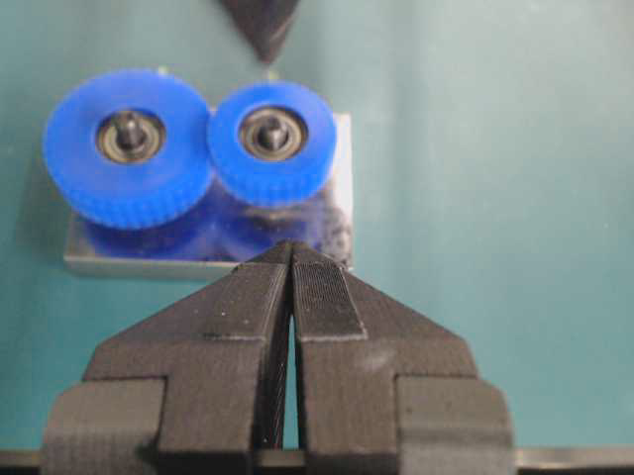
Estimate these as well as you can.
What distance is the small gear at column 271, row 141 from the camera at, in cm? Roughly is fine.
About 29 centimetres from the camera.
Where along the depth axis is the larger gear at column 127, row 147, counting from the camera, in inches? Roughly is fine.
Roughly 12 inches from the viewpoint.
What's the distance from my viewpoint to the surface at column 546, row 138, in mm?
I'd estimate 392 millimetres.
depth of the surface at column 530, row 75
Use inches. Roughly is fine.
Somewhere near 16 inches.
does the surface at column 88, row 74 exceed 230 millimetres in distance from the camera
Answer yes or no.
Yes
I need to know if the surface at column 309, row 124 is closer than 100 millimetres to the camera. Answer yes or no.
No
